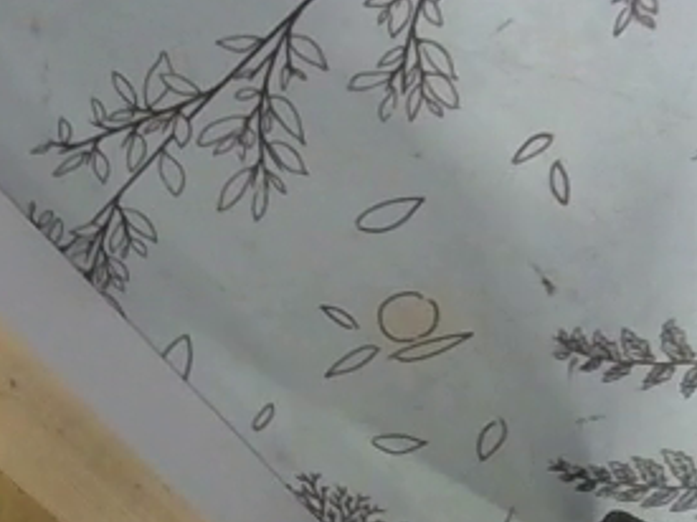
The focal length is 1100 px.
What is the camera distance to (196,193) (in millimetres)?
132

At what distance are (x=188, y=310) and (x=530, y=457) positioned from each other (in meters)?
0.05

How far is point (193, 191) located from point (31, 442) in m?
0.04

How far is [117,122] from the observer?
0.422 ft

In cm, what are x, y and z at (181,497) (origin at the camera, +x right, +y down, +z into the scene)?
(-2.0, 2.8, 12.4)

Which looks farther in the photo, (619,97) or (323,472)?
(323,472)

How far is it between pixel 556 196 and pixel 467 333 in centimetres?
2.1

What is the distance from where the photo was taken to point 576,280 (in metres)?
0.14

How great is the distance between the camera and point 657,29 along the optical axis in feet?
0.40

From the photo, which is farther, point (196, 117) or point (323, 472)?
point (323, 472)

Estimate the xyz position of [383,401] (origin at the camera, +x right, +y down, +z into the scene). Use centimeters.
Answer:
(0.5, 1.9, 14.4)

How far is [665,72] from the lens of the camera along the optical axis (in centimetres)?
12.4

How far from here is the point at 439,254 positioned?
5.29 inches

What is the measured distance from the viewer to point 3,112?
129 mm

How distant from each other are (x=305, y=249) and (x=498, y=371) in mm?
30

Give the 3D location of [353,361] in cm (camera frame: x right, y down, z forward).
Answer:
(0.1, 1.3, 14.1)

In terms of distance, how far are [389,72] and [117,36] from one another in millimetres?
30

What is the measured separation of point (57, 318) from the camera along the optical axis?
12.5 cm

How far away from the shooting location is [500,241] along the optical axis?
0.13 meters
